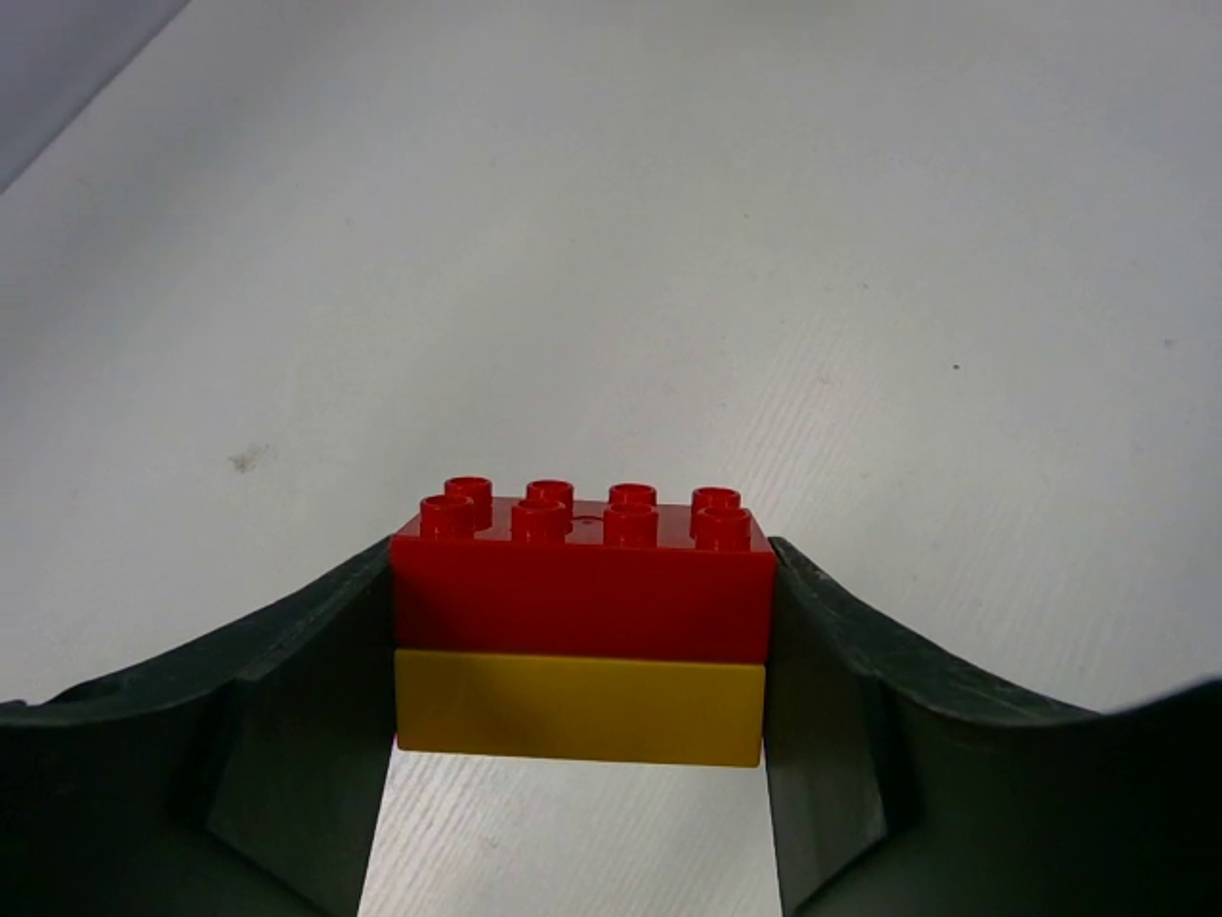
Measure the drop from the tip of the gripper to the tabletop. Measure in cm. 16.5
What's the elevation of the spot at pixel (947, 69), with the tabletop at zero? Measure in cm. 0.0
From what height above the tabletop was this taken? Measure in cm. 30.9
